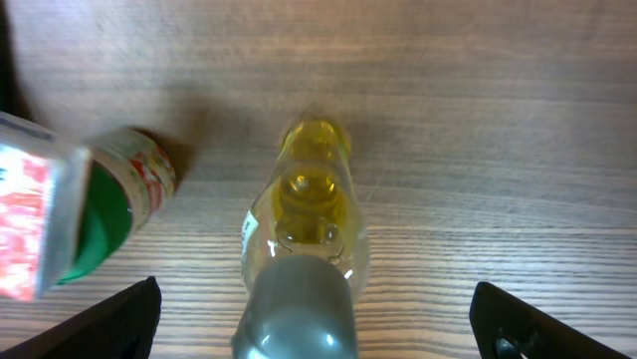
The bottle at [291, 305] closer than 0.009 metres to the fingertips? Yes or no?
no
